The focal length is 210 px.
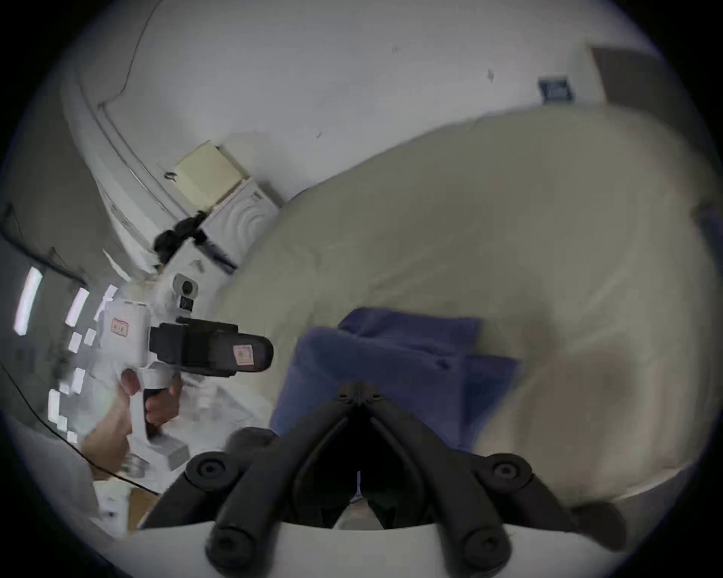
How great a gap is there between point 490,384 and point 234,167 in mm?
1847

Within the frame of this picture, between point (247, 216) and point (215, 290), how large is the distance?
537 mm

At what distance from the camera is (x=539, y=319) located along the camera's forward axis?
146mm

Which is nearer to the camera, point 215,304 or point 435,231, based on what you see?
point 435,231

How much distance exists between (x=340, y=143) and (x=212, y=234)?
0.920 meters

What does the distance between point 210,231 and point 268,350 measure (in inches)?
49.24

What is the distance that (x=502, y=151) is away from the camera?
1.072ft

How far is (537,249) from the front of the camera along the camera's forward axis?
0.180 meters

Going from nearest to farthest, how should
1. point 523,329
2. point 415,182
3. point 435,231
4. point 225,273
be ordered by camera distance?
1. point 523,329
2. point 435,231
3. point 415,182
4. point 225,273

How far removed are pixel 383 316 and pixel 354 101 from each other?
1145 mm

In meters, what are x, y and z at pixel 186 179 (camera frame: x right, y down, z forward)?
(-1.195, -0.751, 1.012)

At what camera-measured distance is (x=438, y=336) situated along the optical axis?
19.6 centimetres

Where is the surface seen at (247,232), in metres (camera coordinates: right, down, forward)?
(-0.739, -0.370, 1.230)

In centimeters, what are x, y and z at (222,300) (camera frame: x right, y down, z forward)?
(-64.0, 4.9, 85.0)

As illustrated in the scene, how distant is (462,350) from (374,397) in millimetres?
121

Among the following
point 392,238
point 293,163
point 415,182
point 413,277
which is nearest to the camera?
point 413,277

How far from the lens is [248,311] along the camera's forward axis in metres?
0.550

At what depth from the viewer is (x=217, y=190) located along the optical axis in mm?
1183

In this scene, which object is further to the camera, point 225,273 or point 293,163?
point 293,163

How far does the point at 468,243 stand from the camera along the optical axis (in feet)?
0.802

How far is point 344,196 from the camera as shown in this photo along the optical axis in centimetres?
65.9

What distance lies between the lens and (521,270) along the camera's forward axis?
0.181 meters
